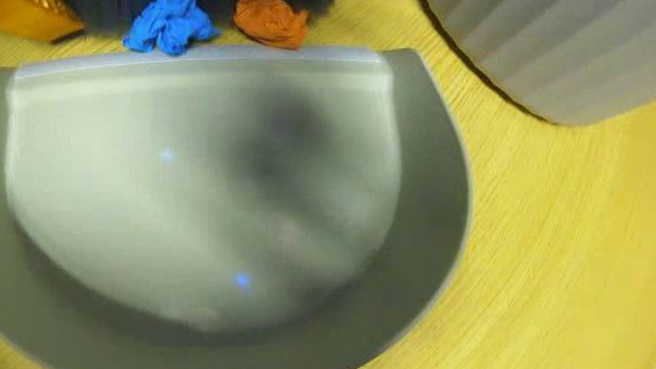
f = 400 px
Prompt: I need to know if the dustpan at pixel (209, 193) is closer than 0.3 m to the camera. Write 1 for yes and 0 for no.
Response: 1

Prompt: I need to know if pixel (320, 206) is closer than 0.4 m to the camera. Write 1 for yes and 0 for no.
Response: 1

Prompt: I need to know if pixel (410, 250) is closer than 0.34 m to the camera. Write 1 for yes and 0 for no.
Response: 1

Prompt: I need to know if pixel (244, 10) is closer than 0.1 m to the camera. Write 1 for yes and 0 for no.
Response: 0

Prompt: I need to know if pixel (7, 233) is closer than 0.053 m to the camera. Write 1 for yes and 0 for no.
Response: 0

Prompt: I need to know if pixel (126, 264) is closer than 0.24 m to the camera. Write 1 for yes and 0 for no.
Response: 1

